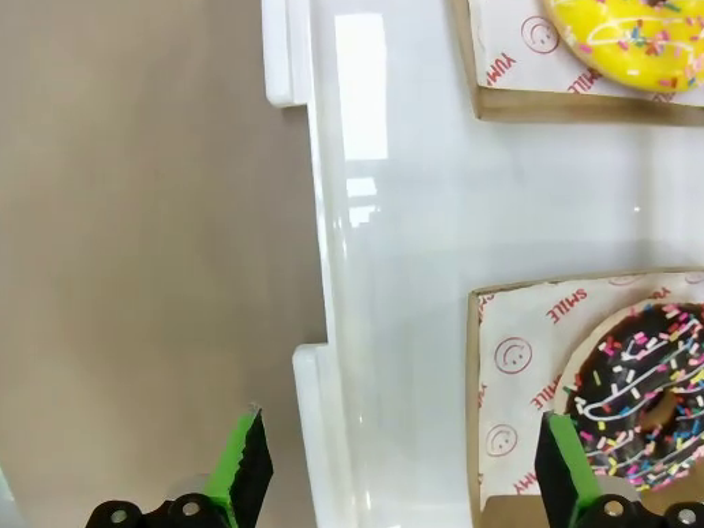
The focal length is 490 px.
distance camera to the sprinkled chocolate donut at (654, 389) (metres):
0.175
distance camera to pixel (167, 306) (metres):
0.234
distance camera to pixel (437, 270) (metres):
0.212
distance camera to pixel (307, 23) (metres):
0.181
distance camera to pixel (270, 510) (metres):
0.252
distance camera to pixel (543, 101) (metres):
0.189
